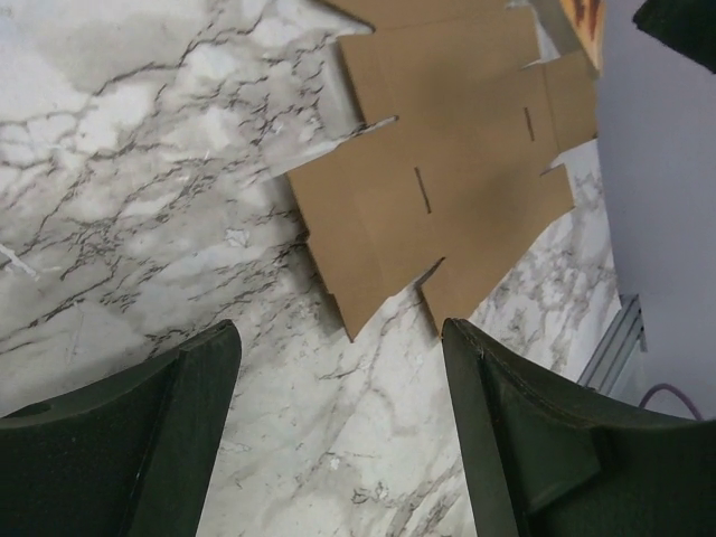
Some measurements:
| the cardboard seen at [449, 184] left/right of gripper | right |
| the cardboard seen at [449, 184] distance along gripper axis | 153 mm |
